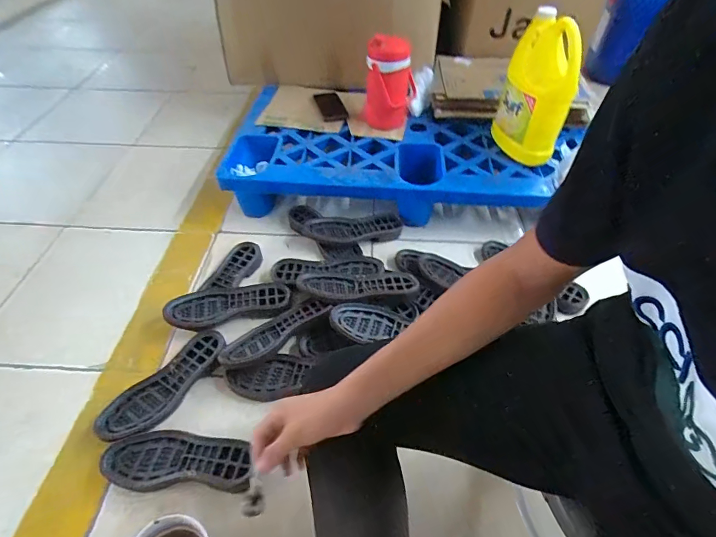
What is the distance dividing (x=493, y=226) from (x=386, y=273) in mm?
361

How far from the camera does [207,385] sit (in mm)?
758

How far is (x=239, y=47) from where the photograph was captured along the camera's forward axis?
3.860 feet

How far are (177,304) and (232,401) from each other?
0.773 ft

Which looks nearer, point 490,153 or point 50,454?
point 50,454

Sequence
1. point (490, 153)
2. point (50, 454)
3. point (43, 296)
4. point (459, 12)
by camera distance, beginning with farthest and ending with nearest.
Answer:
point (459, 12) > point (490, 153) > point (43, 296) > point (50, 454)

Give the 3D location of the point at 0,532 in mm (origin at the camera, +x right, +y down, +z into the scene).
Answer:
(-529, 390, 601)

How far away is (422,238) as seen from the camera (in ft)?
3.460

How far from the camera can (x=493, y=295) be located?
44.0cm

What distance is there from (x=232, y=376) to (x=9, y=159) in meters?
1.121

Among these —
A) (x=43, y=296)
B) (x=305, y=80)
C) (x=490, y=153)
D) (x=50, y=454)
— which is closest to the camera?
(x=50, y=454)

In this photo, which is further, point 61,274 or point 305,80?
point 305,80

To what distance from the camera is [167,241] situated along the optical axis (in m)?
1.040

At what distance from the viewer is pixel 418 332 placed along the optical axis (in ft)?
1.488

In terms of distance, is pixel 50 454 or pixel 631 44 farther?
pixel 631 44

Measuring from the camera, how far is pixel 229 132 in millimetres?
1413

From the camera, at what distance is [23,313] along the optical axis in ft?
2.772

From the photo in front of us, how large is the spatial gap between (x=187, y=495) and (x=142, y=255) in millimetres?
598

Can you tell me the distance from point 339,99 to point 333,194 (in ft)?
1.369

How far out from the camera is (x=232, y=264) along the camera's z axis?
94.5 cm

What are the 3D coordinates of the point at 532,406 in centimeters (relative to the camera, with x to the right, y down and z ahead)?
(21.5, 17.1, 50.1)

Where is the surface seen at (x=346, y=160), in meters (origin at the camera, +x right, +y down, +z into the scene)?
(-0.029, -0.277, 1.039)

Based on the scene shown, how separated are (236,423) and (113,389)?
0.259 metres
